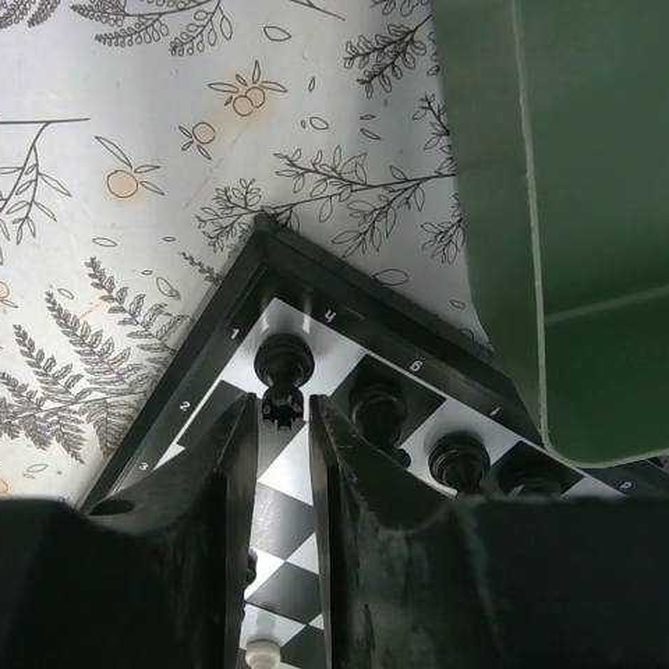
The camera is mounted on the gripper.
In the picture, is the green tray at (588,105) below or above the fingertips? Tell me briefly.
In the picture, the green tray at (588,105) is above the fingertips.
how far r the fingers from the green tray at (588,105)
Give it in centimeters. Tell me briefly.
Approximately 11.4cm.
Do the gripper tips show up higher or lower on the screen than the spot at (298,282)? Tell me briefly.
In the frame, the gripper tips appear lower than the spot at (298,282).
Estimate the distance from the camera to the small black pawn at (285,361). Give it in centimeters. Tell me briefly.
Roughly 15.5cm from the viewpoint.
